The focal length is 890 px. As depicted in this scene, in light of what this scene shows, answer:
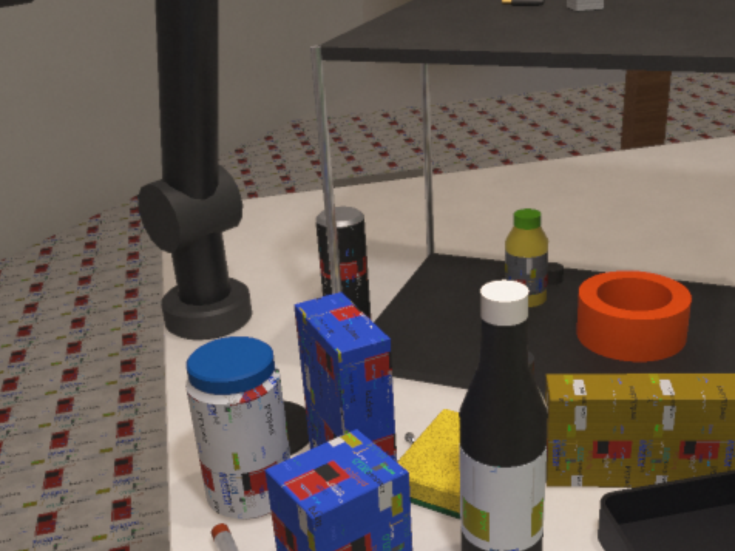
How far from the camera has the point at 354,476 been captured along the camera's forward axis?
567 mm

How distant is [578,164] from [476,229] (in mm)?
317

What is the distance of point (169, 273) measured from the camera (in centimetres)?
117.4

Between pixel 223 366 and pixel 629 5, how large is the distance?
537mm

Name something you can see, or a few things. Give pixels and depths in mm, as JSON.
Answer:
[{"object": "box", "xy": [661, 426], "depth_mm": 700}, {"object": "bottle", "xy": [502, 451], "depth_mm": 578}]

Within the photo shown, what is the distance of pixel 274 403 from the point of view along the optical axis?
0.692 meters

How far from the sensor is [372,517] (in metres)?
0.563

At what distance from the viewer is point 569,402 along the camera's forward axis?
698mm

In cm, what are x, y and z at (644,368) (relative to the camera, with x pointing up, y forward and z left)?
(-9.2, 87.3, -27.4)

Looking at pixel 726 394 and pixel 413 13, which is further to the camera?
pixel 413 13

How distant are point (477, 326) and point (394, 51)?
33.7 centimetres

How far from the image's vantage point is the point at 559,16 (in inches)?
33.51

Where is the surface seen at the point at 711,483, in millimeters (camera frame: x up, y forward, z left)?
(-163, 686, -269)

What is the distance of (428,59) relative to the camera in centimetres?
75.2

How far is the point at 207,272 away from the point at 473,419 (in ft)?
1.601

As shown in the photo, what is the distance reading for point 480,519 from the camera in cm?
60.9
